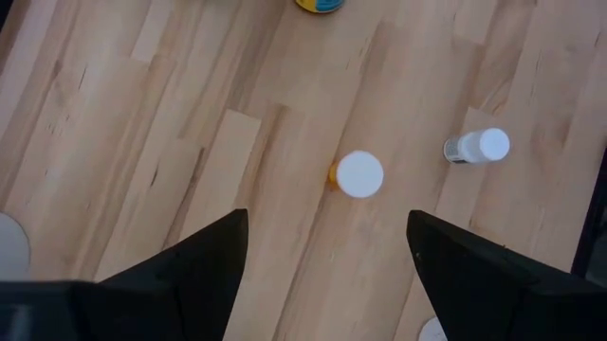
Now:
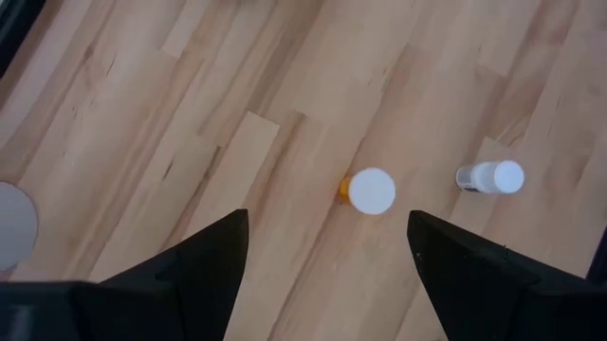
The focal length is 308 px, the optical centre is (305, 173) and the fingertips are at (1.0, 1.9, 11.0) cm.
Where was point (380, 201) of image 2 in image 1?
[369, 183]
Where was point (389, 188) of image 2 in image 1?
[377, 169]
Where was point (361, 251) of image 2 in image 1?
[357, 236]
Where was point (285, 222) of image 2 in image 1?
[278, 216]
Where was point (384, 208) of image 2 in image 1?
[375, 189]
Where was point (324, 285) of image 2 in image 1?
[324, 275]
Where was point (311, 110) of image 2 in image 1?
[291, 101]
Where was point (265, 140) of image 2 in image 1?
[248, 137]
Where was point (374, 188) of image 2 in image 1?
[362, 171]
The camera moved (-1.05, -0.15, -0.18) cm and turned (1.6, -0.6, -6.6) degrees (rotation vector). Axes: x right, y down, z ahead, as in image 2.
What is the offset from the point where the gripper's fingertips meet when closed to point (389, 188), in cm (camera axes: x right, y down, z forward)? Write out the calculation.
In image 1: (377, 169)
Lens distortion: small
Corrected for the turn = (377, 169) rotated by (-1.6, 0.6, 6.6) degrees = (380, 186)
Parallax in x = 380 − 389 = -9 px, too small to triangulate
Depth by eye ≈ 29.7 cm
Right of the camera = (x − centre x) × depth / focal length = (389 − 305) × 29.7 / 308 = 8.1 cm
Down from the camera = (y − centre y) × depth / focal length = (188 − 173) × 29.7 / 308 = 1.4 cm
Offset = (right, down, depth) − fingertips = (8.1, 1.4, 29.7) − (1.0, 1.9, 11.0) = (7.1, -0.5, 18.7) cm
Between the fingers? no
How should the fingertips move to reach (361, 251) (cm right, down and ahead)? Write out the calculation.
In image 1: (357, 236)
Lens distortion: small
Corrected for the turn = (357, 236) rotated by (-1.6, 0.6, 6.6) degrees = (353, 251)
Parallax in x = 353 − 361 = -8 px, too small to triangulate
Depth by eye ≈ 36.1 cm
Right of the camera = (x − centre x) × depth / focal length = (361 − 305) × 36.1 / 308 = 6.6 cm
Down from the camera = (y − centre y) × depth / focal length = (251 − 173) × 36.1 / 308 = 9.1 cm
Offset = (right, down, depth) − fingertips = (6.6, 9.1, 36.1) − (1.0, 1.9, 11.0) = (5.6, 7.2, 25.1) cm
Between the fingers? no
